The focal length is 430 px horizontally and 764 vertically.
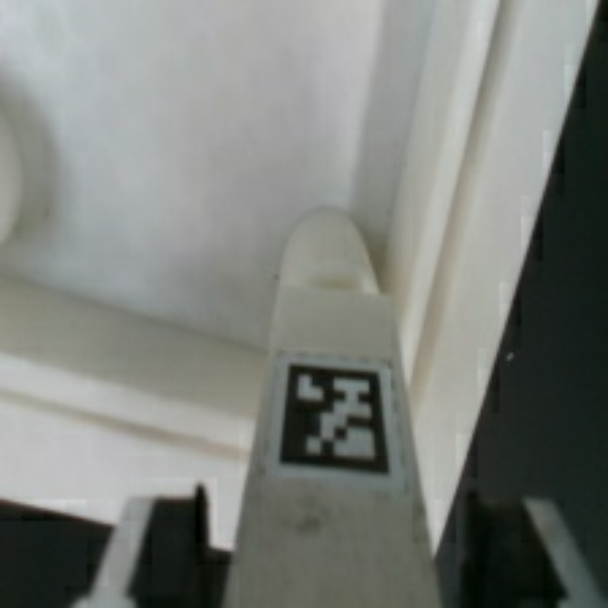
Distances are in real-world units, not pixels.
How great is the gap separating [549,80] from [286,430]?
9.0cm

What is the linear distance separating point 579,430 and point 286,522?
16.9 cm

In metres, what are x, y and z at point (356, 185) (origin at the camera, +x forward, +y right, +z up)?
(0.147, 0.017, 0.022)

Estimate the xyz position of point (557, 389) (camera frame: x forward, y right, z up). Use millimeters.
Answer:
(180, 104, -21)

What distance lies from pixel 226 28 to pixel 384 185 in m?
0.06

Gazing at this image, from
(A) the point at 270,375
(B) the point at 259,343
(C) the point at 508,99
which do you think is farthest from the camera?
(B) the point at 259,343

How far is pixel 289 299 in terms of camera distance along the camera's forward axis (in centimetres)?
11.1

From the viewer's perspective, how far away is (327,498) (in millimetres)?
73

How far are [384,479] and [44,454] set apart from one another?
10.8 cm

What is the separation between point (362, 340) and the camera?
0.10m

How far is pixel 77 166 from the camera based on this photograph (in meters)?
0.14

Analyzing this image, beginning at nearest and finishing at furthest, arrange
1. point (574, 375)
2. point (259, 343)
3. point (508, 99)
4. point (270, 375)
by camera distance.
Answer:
point (270, 375)
point (508, 99)
point (259, 343)
point (574, 375)

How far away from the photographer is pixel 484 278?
130 mm

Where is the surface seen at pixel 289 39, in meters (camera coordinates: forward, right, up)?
(0.133, -0.006, 0.045)

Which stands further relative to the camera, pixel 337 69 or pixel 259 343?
pixel 259 343

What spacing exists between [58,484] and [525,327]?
169mm

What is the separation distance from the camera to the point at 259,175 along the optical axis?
14.3 centimetres

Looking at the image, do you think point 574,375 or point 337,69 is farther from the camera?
point 574,375

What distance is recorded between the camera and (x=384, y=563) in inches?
2.61

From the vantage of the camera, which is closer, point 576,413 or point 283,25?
point 283,25

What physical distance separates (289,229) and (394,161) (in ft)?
0.13

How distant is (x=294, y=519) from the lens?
2.77 inches

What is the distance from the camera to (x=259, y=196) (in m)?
0.14
